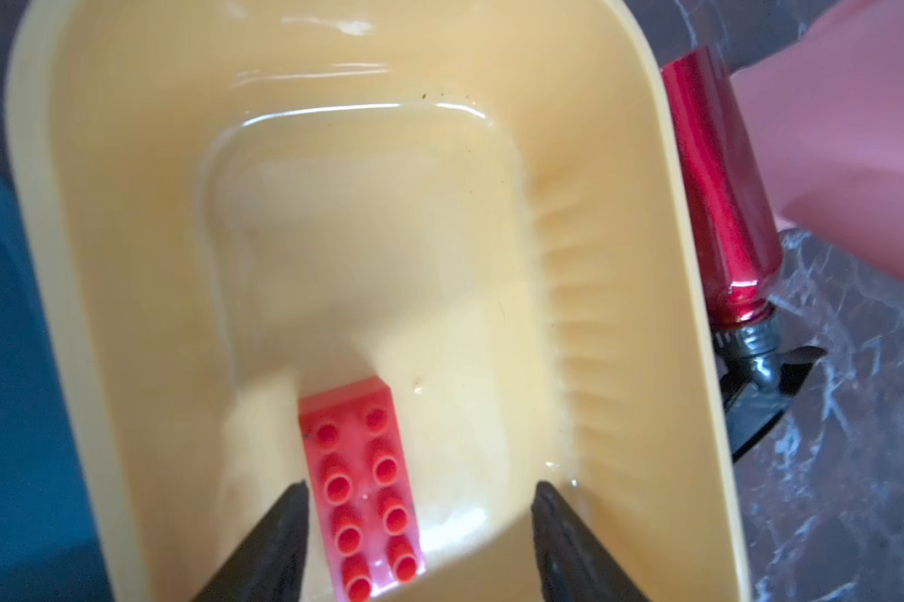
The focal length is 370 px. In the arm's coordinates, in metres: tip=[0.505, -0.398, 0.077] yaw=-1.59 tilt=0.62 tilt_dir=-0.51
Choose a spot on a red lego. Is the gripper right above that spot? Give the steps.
Red lego: pixel (353, 452)
Spot straight below the gripper: (385, 464)
Gap right in the picture ≈ -0.011 m
Gap up in the picture ≈ 0.004 m
Picture right, in the arm's axes = (cos(yaw), sin(yaw)) = (cos(-1.59), sin(-1.59)) = (-0.019, -1.000)
Picture up, in the arm's axes = (-sin(yaw), cos(yaw)) = (1.000, -0.019)
Move = gap right · picture right + gap up · picture up = -0.011 · (-0.019, -1.000) + 0.004 · (1.000, -0.019) = (0.004, 0.011) m
Target = tip + move = (0.505, -0.398) + (0.004, 0.011) = (0.509, -0.387) m
Distance to move = √(0.004² + 0.011²) = 0.012 m
Lined up (within 0.02 m)? 0.012 < 0.02, so yes
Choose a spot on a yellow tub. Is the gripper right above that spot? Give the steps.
Yellow tub: pixel (346, 171)
Spot straight below the gripper: (385, 464)
Gap right in the picture ≈ -0.012 m
Gap up in the picture ≈ 0.098 m
Picture right, in the arm's axes = (cos(yaw), sin(yaw)) = (cos(-1.59), sin(-1.59)) = (-0.019, -1.000)
Picture up, in the arm's axes = (-sin(yaw), cos(yaw)) = (1.000, -0.019)
Move = gap right · picture right + gap up · picture up = -0.012 · (-0.019, -1.000) + 0.098 · (1.000, -0.019) = (0.098, 0.010) m
Target = tip + move = (0.505, -0.398) + (0.098, 0.010) = (0.603, -0.388) m
Distance to move = √(0.098² + 0.010²) = 0.099 m
Lined up (within 0.02 m)? 0.099 ≥ 0.02, so no
